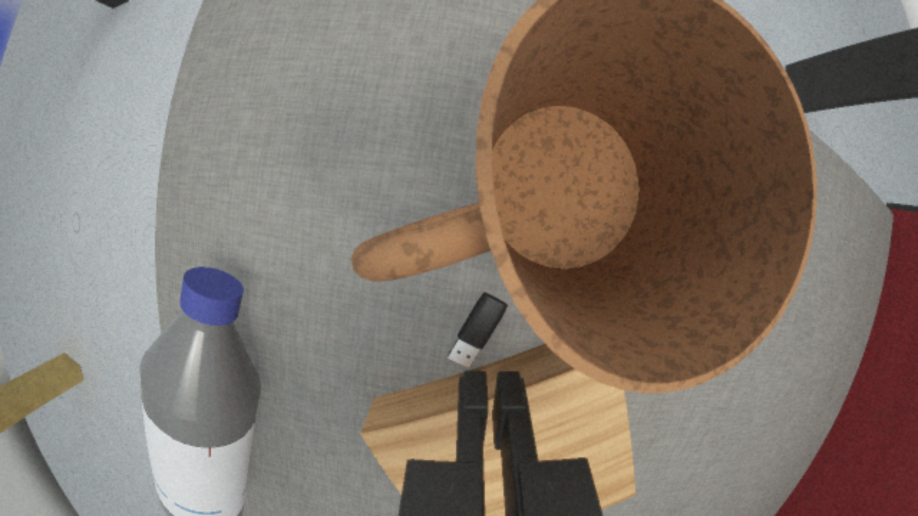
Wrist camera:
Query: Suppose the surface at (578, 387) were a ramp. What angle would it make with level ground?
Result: 0 deg.
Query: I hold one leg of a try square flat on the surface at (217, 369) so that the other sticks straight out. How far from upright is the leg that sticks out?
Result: 62 deg.
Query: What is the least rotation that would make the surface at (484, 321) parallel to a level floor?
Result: 0 deg.
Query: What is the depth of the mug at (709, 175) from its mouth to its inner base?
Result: 4 in.
